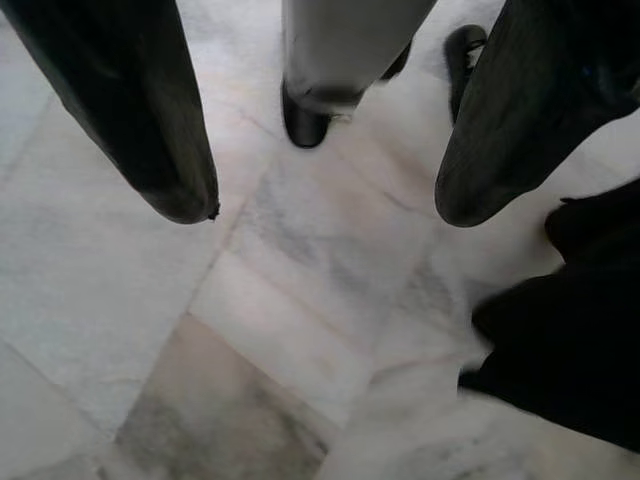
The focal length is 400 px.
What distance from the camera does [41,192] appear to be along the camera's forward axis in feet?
1.92

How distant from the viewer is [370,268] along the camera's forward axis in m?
0.62

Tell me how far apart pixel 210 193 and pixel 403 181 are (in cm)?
54.1

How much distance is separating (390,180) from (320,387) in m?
0.34

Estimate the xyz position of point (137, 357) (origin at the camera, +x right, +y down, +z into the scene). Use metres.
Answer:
(-0.276, 0.167, 0.602)

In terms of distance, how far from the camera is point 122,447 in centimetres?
60.7

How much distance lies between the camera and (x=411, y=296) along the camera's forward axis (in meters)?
0.63

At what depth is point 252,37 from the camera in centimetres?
58.3

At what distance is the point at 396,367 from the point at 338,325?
11.6 centimetres

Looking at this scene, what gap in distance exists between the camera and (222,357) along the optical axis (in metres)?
0.61

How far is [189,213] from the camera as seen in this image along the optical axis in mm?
95

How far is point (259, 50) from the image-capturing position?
1.917ft

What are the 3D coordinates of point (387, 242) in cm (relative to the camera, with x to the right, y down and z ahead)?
(10.5, -0.8, 61.8)

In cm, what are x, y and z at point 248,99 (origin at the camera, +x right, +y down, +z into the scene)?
(-10.5, -21.9, 58.8)

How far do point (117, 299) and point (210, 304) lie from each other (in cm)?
13.9

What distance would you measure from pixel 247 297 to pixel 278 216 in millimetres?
132

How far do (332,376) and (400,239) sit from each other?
238 millimetres

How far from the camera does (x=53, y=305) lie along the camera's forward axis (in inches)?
23.41
